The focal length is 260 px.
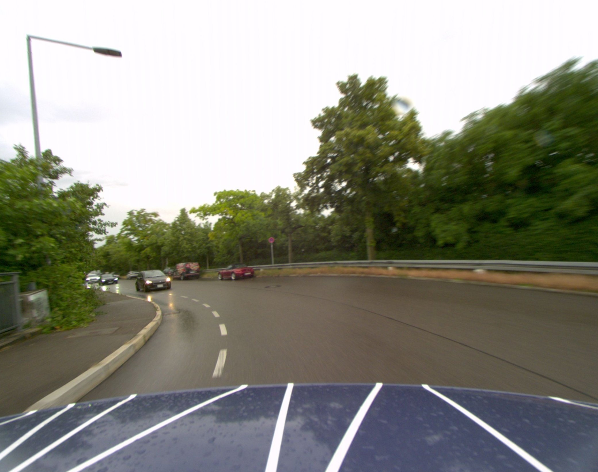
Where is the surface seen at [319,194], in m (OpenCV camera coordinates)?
(1.16, -2.37, 15.31)

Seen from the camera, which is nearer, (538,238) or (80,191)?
(80,191)

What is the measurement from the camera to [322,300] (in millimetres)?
9001

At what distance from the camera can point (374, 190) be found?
1529cm

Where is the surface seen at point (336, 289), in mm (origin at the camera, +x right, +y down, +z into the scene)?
(1544, 2262, 10980)

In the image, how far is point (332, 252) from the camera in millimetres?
21967

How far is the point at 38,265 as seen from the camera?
5778 mm

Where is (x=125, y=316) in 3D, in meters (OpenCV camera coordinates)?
(-5.77, 2.67, 8.37)

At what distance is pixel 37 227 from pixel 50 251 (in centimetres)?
188

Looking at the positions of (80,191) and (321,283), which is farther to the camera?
(321,283)

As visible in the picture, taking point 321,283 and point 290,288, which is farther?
point 321,283

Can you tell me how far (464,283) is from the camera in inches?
368

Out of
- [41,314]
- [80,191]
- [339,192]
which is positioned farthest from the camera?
[339,192]

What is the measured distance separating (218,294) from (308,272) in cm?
649

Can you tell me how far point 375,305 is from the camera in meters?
7.58

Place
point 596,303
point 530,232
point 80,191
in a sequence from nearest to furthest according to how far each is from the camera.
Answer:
point 596,303
point 80,191
point 530,232

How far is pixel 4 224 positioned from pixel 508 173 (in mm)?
15098

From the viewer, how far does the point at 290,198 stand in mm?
19679

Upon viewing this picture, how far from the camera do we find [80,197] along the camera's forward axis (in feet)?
28.9

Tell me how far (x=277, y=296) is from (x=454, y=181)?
9510 mm

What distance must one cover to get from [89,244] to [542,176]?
1768 cm

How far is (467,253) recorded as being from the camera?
13.0 metres

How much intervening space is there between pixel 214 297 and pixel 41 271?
6.22 m
